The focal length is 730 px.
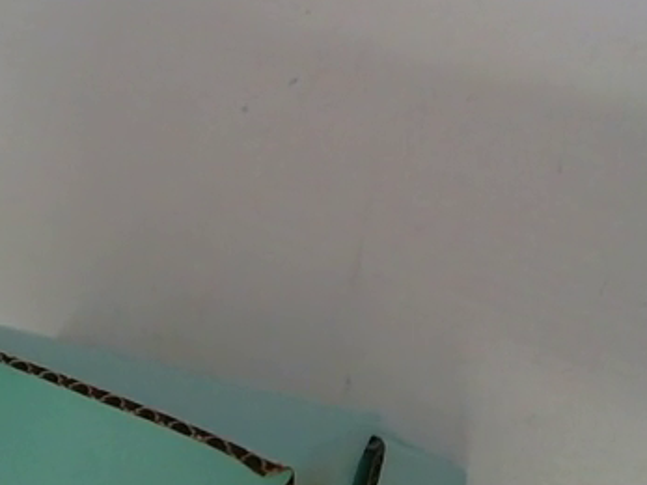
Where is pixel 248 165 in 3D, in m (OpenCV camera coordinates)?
(-0.025, -0.025, 0.241)

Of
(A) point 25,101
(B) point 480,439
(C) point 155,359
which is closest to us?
(B) point 480,439

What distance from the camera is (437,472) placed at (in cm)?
19.6

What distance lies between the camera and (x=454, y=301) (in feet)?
0.684

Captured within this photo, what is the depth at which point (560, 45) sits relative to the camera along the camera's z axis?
0.708 ft

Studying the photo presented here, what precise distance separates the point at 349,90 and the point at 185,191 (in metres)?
0.064

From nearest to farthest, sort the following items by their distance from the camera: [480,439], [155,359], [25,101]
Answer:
[480,439] < [155,359] < [25,101]

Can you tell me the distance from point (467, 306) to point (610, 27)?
0.297 ft

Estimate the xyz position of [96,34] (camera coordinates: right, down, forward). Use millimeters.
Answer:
(-86, -78, 276)

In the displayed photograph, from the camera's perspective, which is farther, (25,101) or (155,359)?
(25,101)

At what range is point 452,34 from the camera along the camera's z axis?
228 millimetres

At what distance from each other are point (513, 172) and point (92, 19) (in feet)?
0.561

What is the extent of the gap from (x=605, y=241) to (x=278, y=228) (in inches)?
3.81

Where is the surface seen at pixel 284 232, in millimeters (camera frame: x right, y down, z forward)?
(-12, -3, 231)

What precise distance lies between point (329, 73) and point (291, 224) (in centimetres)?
5.1

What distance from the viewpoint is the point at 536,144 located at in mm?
211

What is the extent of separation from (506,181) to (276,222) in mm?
72

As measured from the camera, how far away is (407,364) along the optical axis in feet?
0.684

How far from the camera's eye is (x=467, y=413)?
0.655 feet

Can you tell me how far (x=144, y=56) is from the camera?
266 millimetres

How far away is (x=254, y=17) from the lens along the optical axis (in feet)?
0.834

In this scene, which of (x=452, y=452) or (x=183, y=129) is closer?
(x=452, y=452)
